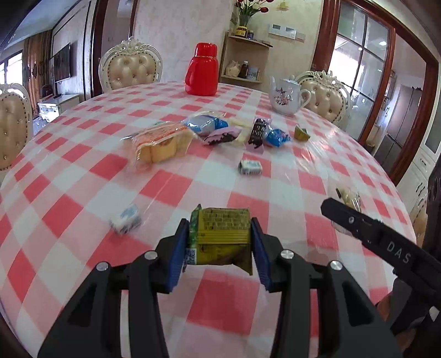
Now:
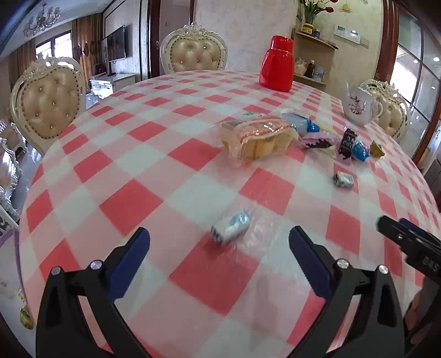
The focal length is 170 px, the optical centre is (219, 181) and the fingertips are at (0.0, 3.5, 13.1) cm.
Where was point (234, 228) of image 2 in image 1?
[123, 220]
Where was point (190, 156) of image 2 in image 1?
[106, 169]
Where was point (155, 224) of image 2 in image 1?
[76, 226]
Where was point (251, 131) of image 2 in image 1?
[146, 139]
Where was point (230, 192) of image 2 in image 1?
[132, 194]
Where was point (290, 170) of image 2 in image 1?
[191, 167]
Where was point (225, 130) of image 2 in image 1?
[129, 142]
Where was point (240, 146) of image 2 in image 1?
[136, 153]
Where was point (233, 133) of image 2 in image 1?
[132, 144]
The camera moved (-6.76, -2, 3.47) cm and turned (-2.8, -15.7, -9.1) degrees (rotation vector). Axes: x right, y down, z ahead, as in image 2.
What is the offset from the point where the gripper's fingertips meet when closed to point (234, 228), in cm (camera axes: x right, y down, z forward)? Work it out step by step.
Same point in image 1: (123, 220)
Lens distortion: too large to triangulate
Depth by eye ≈ 13.4 cm
Right of the camera = (x - centre x) * depth / focal length = (234 - 219) * 13.4 / 170 = 1.2 cm
Down from the camera = (y - centre y) * depth / focal length = (228 - 181) * 13.4 / 170 = 3.7 cm
From the fingertips = (right, down, depth) - fingertips = (1.2, 3.7, 13.4) - (0.0, 3.5, 13.1) = (1.2, 0.2, 0.3) cm
If I closed now, would that point be between the fingertips? yes
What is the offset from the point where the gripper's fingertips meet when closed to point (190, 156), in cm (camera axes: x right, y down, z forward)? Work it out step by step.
Same point in image 1: (106, 169)
Lens distortion: too large to triangulate
Depth by eye ≈ 22.7 cm
Right of the camera = (x - centre x) * depth / focal length = (190 - 219) * 22.7 / 170 = -3.9 cm
Down from the camera = (y - centre y) * depth / focal length = (156 - 181) * 22.7 / 170 = -3.3 cm
From the fingertips = (right, down, depth) - fingertips = (-3.9, -3.3, 22.7) - (0.0, 3.5, 13.1) = (-3.9, -6.8, 9.6) cm
If I closed now, would that point be between the fingertips? no
